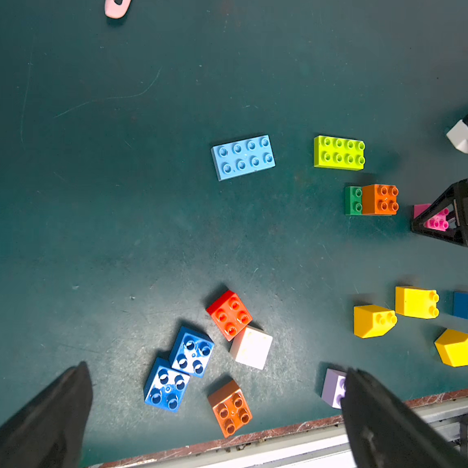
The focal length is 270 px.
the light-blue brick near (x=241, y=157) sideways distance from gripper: Right 2.4 cm
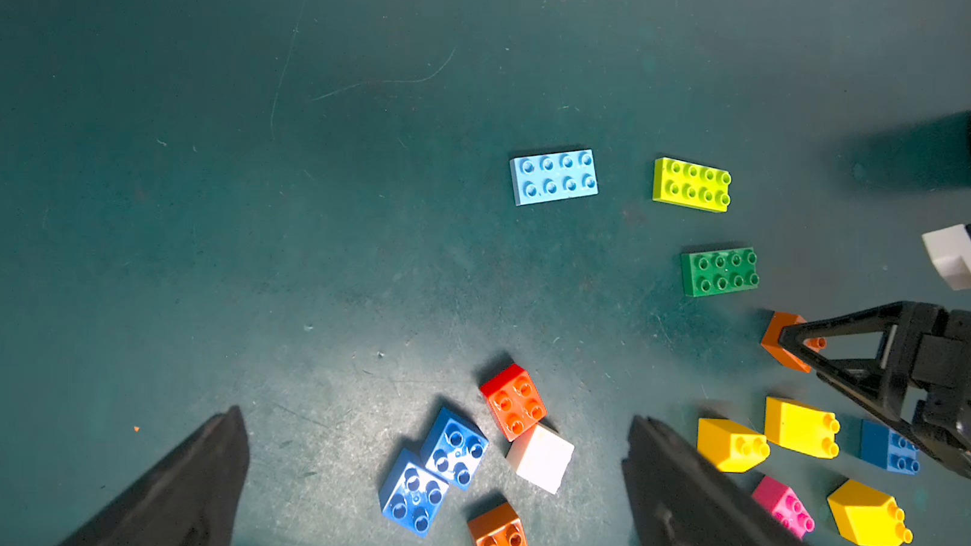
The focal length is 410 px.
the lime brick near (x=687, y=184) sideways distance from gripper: Right 19.4 cm
